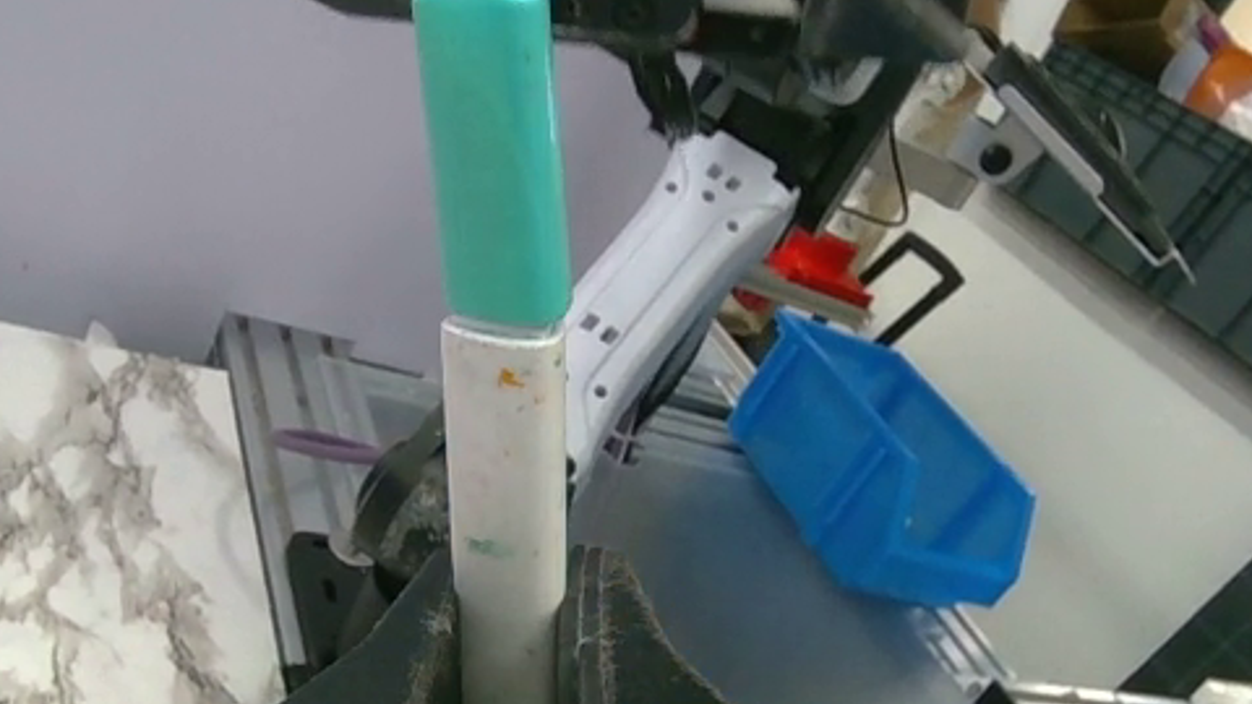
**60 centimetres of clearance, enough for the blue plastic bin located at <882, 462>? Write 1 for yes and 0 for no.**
1

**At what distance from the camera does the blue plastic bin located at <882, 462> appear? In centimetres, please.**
81.4 centimetres.

